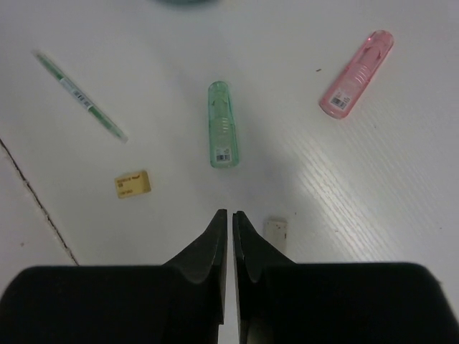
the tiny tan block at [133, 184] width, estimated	23 mm.
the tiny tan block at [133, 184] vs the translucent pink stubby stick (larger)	The translucent pink stubby stick.
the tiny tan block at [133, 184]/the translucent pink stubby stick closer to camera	The translucent pink stubby stick.
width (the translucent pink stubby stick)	24 mm.
